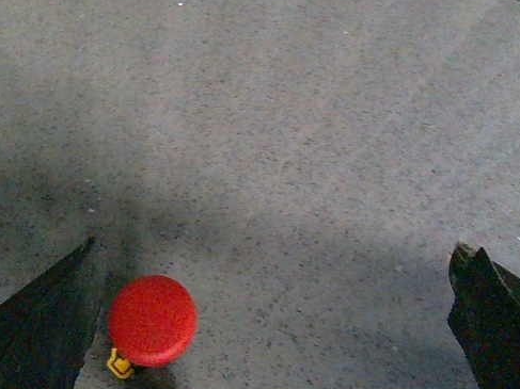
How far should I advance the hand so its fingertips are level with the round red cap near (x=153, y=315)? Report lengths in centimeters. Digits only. 4.8
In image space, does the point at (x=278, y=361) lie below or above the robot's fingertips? below
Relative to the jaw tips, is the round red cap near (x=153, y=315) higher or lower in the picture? lower
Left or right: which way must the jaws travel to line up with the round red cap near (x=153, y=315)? left
